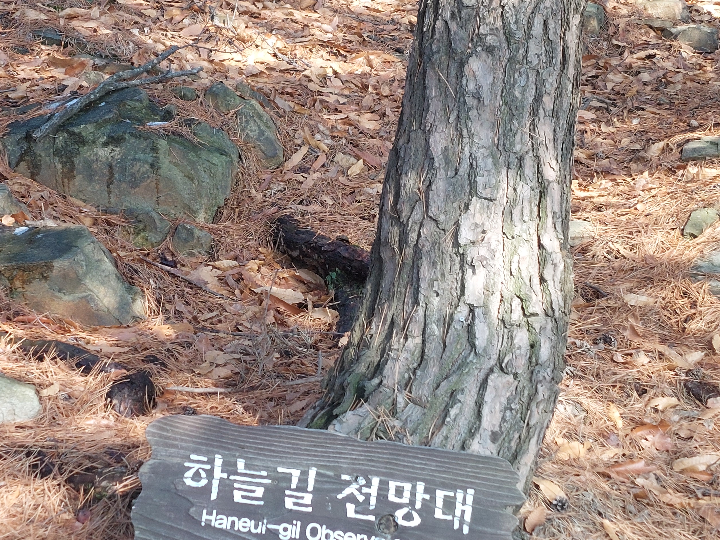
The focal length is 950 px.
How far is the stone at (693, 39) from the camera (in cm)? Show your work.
Endpoints: (666, 29), (719, 43)
Physical size ≈ 27.0 cm
Size in pixels = sqrt((719 - 666)^2 + (43 - 29)^2) = 55 px
Distance = focal length * physical size / size in pixels = 950 * 27.0 / 55 = 466.4 cm
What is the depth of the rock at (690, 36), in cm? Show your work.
Endpoints: (664, 29), (719, 45)
Physical size ≈ 28.4 cm
Size in pixels = sqrt((719 - 664)^2 + (45 - 29)^2) = 57 px
Distance = focal length * physical size / size in pixels = 950 * 28.4 / 57 = 473.3 cm
